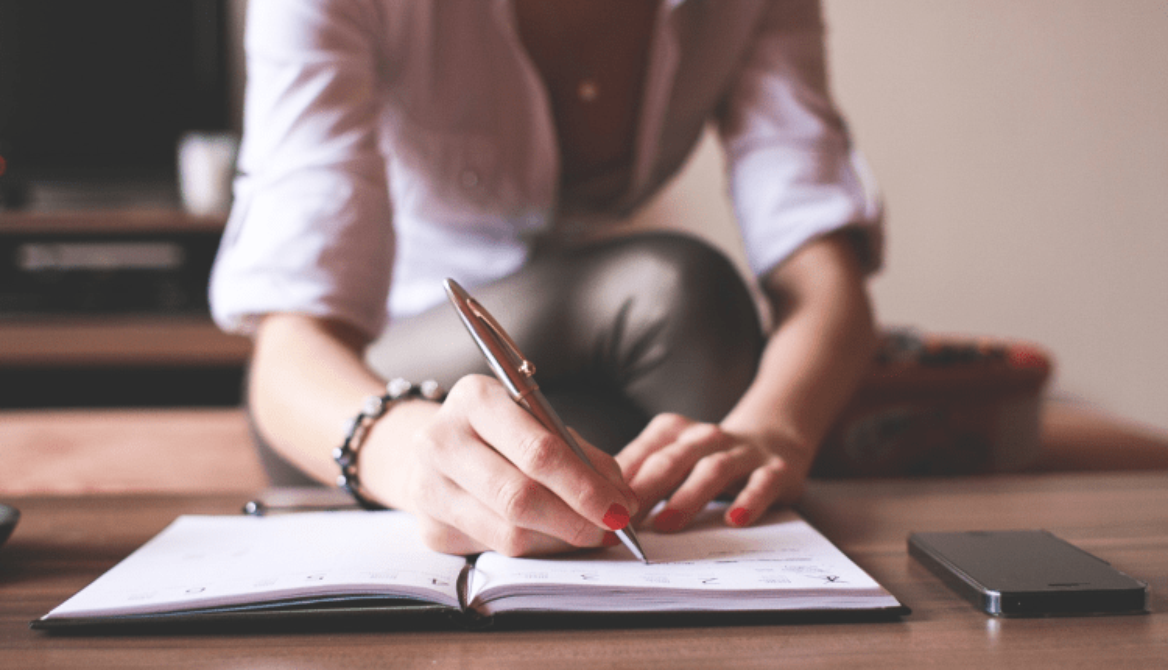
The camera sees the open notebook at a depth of 0.36 meters.
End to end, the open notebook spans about 0.27 meters.
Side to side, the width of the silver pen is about 0.01 meters.
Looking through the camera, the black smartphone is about 0.37 meters away.
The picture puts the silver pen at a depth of 0.37 meters.
